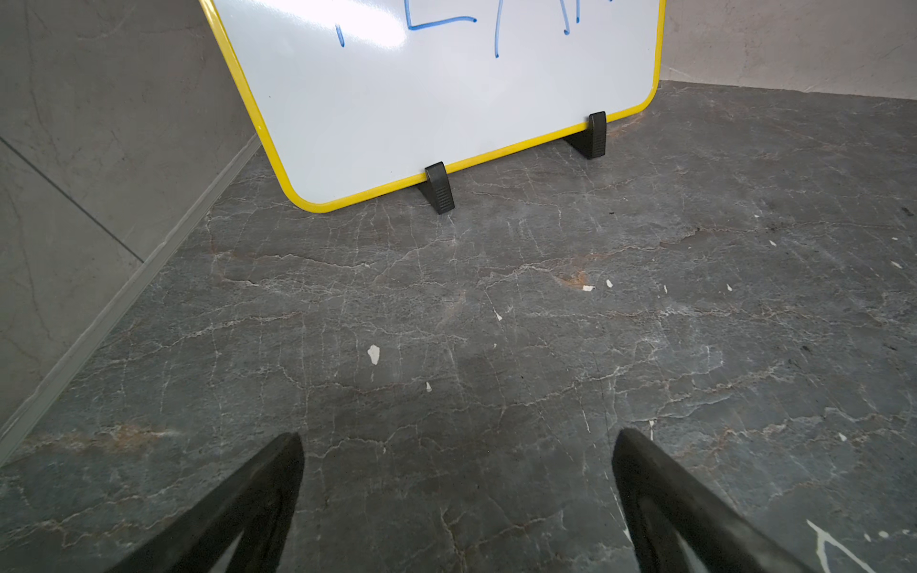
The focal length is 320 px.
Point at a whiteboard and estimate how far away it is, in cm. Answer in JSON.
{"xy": [447, 108], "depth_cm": 20.9}
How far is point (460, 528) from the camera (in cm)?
12.8
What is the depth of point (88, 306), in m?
0.216
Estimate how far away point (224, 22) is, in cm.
15.7
